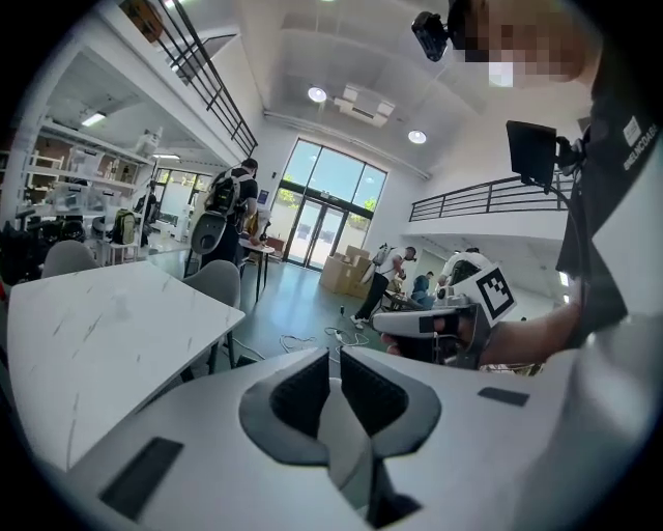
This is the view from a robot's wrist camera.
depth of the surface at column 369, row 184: 524 cm
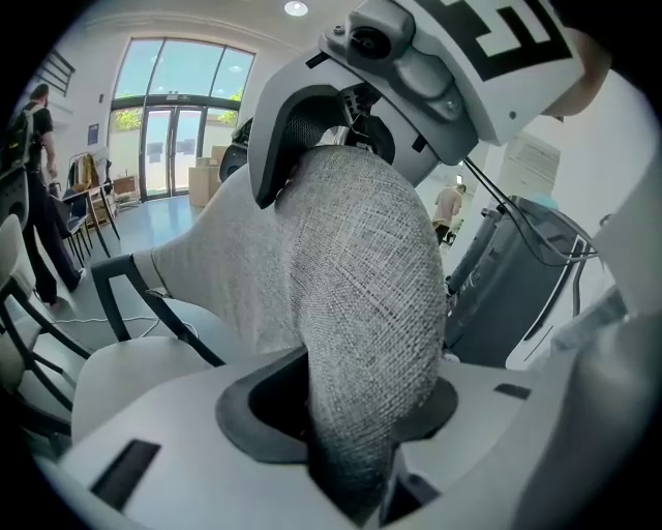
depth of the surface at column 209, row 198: 241 cm
